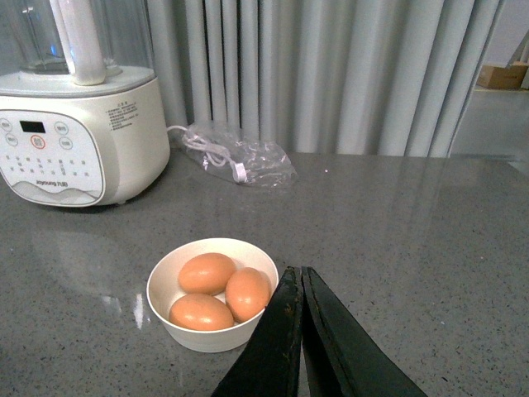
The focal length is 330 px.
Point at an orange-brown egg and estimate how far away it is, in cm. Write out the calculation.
Location: (207, 273)
Edges: (180, 271), (232, 275)
Size in the image = √((232 − 180)² + (275 − 271)²) = 52 px
Actual size ≈ 5.2 cm
Depth = focal length × actual size ÷ size in the image = 330 × 5.2 ÷ 52 = 33.0 cm
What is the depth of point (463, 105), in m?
0.629
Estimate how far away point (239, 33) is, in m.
0.586
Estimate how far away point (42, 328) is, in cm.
30.8
